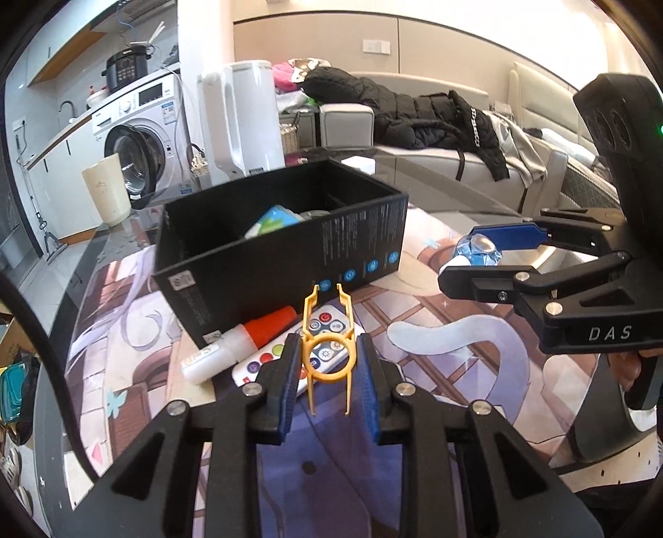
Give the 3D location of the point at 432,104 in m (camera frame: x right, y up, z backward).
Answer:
(0.506, 0.846, -0.977)

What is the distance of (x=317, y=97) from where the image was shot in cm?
96.0

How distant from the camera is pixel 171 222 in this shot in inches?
7.73

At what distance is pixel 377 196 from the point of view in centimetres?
20.0

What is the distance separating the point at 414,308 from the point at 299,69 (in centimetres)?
144.1

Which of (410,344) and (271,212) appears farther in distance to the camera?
(271,212)

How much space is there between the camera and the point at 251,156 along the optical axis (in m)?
0.369

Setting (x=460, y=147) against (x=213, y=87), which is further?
(x=460, y=147)

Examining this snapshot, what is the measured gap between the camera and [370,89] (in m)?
0.923

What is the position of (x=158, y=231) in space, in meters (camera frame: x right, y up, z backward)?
(-0.122, 0.031, -0.148)

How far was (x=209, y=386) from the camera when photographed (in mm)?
140

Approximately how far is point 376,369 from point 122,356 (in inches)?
7.90

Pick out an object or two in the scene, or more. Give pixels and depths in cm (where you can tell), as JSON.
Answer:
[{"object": "black box", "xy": [290, 265], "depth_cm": 15.5}, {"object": "printed mat", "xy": [435, 344], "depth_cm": 16.1}, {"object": "white remote", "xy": [257, 367]}, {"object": "black coat", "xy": [414, 112], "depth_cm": 98.3}, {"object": "yellow plastic clip", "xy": [328, 352], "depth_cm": 15.3}, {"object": "orange cap", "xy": [272, 327], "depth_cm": 15.8}]

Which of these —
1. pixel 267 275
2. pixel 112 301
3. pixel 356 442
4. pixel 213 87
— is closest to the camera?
pixel 356 442

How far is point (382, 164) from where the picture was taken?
18.82 inches

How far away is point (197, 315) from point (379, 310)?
0.127 meters

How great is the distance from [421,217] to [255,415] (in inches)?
11.38

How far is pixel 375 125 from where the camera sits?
2.920 feet
